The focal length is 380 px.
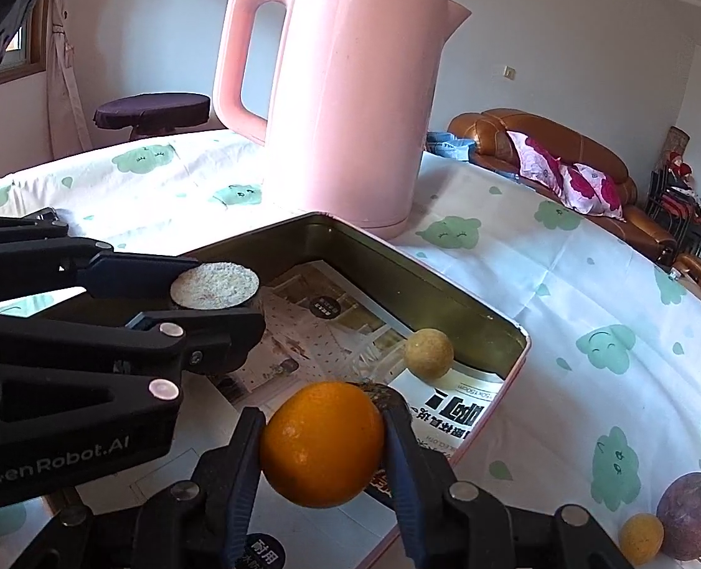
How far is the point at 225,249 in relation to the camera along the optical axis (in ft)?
0.622

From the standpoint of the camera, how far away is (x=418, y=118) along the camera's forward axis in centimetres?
28.1

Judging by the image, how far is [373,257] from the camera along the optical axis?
9.02 inches

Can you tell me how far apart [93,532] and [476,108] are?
2946mm

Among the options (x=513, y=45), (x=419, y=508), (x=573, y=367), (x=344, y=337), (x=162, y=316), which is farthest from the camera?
(x=513, y=45)

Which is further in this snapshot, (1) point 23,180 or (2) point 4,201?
(1) point 23,180

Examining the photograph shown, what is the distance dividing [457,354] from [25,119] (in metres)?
2.184

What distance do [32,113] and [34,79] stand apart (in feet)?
0.614

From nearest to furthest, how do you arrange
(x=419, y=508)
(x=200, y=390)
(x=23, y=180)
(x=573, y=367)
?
(x=419, y=508) < (x=200, y=390) < (x=573, y=367) < (x=23, y=180)

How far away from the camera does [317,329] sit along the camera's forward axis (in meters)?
0.214

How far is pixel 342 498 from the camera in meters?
0.091

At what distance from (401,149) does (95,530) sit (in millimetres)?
296

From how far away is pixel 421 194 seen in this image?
15.22 inches

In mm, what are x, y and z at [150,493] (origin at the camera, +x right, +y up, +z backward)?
(-76, -80, -116)

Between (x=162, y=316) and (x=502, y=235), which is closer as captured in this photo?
(x=162, y=316)

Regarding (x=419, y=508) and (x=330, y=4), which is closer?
(x=419, y=508)

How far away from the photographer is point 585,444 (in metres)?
0.179

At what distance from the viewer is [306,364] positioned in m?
0.192

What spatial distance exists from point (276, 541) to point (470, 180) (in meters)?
0.363

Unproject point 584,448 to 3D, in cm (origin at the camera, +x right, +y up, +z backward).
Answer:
(13.8, -9.0, -17.6)

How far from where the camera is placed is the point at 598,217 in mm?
2225

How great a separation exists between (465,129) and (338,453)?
2.608 m

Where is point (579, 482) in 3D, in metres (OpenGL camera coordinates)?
(0.125, -0.100, -0.156)
